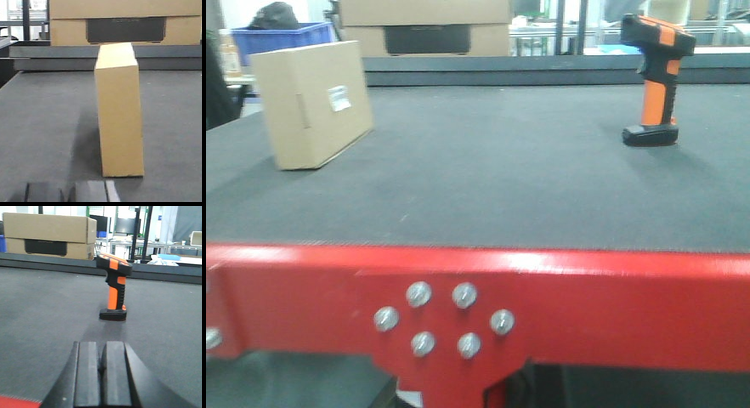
How far is it from the spot at 71,9 over to the black rectangle at pixel 126,30? Report lengths in mm. Use a full sentence.
The Euclidean distance from the spot at 71,9 to the black rectangle at pixel 126,30 measures 180 mm.
How far is it from the spot at 24,57 over to the spot at 65,46? Report lengths in mm. Use a full sentence.
The Euclidean distance from the spot at 24,57 to the spot at 65,46 measures 134 mm.
How far is it from the spot at 0,116 over to the spot at 18,61? Report lengths in mm. Use a full sentence.
The Euclidean distance from the spot at 0,116 to the spot at 18,61 measures 422 mm.
How far is it from the spot at 44,141 over to the spot at 111,134? Report lengths in mm. Use a full sentence.
The Euclidean distance from the spot at 44,141 to the spot at 111,134 measures 174 mm.
